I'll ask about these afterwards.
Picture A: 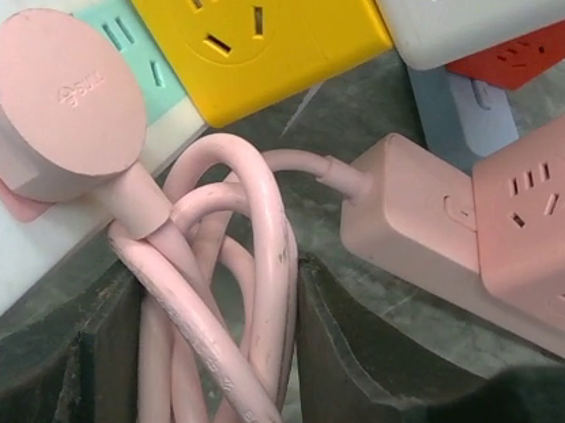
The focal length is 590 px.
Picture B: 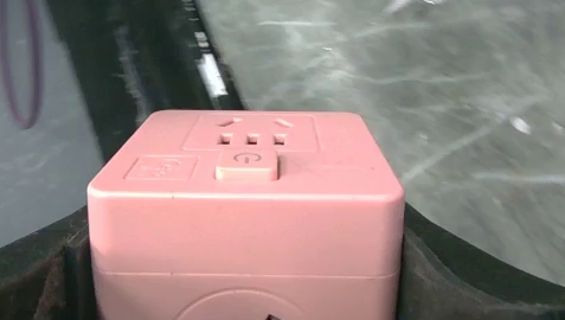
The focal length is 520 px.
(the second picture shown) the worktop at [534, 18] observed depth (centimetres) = 24
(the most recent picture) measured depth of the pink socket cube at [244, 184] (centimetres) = 9
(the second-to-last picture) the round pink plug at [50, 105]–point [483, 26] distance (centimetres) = 9
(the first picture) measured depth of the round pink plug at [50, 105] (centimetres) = 10
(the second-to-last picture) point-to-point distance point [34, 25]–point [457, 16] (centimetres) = 9
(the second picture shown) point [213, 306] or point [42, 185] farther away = point [42, 185]
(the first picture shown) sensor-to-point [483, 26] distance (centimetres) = 13
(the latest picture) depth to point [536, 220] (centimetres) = 24
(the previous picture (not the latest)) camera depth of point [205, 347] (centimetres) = 12
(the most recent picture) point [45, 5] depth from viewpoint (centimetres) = 41
